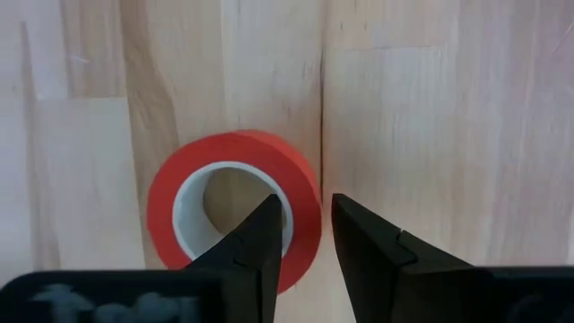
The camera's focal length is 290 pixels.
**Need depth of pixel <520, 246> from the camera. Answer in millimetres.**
Pixel <520, 246> sits about 115 millimetres away.

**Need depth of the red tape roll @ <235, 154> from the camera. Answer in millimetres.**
The red tape roll @ <235, 154> sits about 98 millimetres away.

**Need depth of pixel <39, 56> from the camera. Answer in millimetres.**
Pixel <39, 56> sits about 129 millimetres away.

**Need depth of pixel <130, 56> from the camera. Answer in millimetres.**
Pixel <130, 56> sits about 124 millimetres away.

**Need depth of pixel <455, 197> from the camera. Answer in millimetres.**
Pixel <455, 197> sits about 115 millimetres away.

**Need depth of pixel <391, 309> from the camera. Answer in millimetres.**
Pixel <391, 309> sits about 61 millimetres away.

